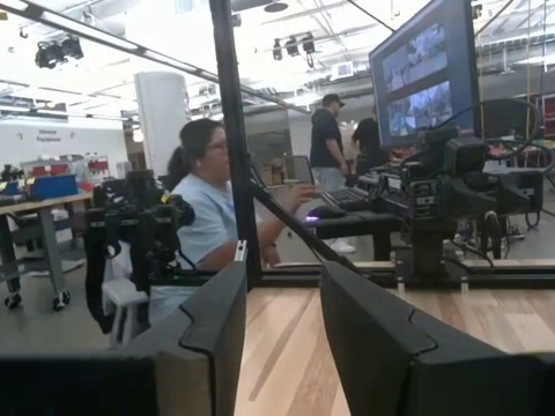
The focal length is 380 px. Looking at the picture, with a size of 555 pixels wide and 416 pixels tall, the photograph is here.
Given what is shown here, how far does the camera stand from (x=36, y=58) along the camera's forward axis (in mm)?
4298

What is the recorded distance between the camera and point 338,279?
94mm

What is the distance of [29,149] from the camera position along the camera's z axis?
191.32 inches

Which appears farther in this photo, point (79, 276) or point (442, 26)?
point (79, 276)

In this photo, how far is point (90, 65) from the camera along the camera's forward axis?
4847mm

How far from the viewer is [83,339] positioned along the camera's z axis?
255.7cm

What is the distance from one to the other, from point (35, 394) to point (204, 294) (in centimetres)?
4.7

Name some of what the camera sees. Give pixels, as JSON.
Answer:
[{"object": "person", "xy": [194, 198]}]

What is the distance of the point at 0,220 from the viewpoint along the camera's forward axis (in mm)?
3223

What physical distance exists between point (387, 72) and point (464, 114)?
0.52 metres

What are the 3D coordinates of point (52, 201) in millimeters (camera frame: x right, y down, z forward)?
(-1882, -54, 3009)

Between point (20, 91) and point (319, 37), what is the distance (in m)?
4.19

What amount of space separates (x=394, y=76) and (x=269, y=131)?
13.415ft

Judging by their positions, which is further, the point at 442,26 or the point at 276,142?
the point at 276,142

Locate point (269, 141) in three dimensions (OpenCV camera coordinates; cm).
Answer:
(-11.7, -95.2, 542.7)

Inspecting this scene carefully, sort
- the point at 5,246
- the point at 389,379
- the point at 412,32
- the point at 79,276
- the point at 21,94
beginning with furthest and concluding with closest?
the point at 21,94 → the point at 79,276 → the point at 5,246 → the point at 412,32 → the point at 389,379

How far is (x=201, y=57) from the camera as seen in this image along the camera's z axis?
197.94 inches

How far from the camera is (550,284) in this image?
67.8 cm
